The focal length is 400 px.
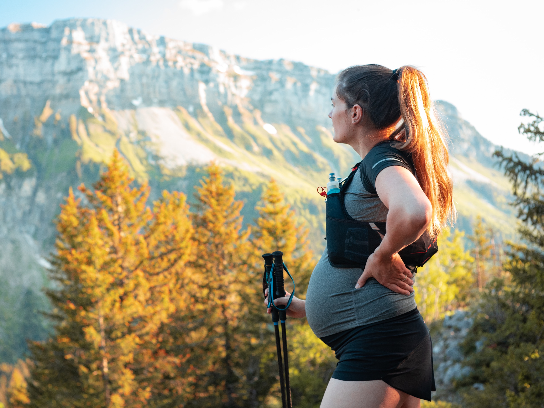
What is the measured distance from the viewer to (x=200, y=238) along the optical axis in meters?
23.6

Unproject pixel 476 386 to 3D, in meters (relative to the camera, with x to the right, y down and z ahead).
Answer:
(6.45, 5.73, 12.60)

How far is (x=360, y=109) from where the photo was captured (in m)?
1.67

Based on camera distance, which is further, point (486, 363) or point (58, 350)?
point (58, 350)

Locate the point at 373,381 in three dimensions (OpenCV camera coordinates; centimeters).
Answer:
(38, 66, 149)

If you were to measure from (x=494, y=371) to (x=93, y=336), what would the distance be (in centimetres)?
1351

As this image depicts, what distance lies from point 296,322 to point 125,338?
8.98 m

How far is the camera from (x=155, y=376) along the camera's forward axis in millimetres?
17789

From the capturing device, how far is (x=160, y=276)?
953 inches

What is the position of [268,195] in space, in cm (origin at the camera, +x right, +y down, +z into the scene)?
(-17, -46, 2272)

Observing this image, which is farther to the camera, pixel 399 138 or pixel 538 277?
pixel 538 277

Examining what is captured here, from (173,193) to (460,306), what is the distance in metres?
25.2

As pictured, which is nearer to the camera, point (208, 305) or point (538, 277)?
point (538, 277)

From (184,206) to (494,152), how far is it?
83.9 feet

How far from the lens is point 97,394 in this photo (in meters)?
15.9

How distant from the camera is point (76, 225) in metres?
20.8

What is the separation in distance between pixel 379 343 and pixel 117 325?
17.0m

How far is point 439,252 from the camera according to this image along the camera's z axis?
3057 cm

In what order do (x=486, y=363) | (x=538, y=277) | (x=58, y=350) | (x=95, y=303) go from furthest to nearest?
(x=58, y=350) > (x=95, y=303) > (x=486, y=363) > (x=538, y=277)

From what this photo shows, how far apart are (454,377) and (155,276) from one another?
16.8 metres

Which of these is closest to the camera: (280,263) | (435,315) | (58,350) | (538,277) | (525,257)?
(280,263)

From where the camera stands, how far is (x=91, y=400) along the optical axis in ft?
51.6

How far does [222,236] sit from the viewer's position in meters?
23.3
